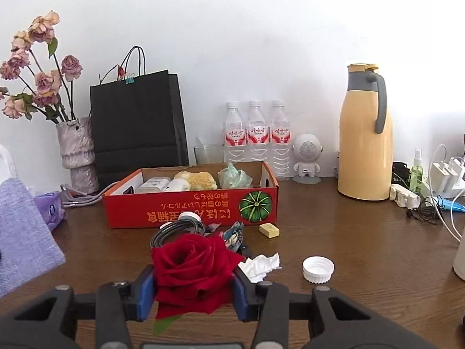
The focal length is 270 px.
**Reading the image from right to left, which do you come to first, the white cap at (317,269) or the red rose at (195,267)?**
the white cap

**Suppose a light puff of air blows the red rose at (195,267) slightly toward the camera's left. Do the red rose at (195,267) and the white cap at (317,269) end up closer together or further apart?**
further apart

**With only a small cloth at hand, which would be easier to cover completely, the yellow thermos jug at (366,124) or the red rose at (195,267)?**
the red rose

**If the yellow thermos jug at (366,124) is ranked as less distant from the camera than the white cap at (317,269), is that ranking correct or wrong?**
wrong

